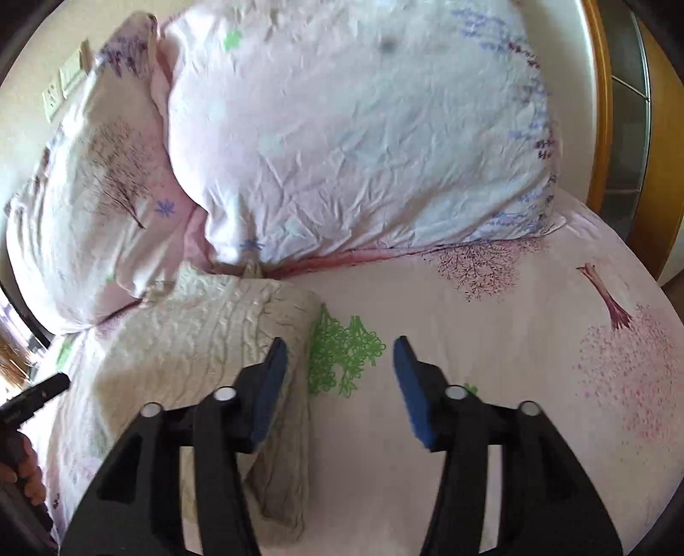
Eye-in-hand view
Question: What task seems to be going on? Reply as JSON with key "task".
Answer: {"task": "handling or folding a cream cloth item"}

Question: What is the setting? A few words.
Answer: on a bed, indoors

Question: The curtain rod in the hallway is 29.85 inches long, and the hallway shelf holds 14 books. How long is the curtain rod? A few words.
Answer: 29.85 inches

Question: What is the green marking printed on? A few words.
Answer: the pale pink bed sheet

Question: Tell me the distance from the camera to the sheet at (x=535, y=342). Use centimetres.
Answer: 18.0 centimeters.

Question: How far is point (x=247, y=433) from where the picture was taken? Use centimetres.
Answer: 6.5 centimeters.

